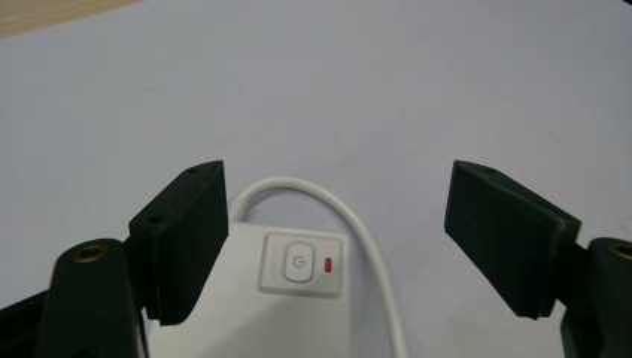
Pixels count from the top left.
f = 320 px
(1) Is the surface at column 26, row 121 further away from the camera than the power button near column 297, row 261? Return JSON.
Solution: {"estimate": true}
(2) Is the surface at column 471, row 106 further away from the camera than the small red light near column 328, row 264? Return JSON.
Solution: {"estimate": true}
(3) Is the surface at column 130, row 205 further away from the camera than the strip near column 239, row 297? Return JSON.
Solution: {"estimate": true}
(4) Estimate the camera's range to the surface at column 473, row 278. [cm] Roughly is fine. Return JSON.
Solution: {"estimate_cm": 18}
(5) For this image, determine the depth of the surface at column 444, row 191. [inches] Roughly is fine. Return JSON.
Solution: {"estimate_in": 8}
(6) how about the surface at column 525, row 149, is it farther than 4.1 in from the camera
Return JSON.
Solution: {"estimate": true}
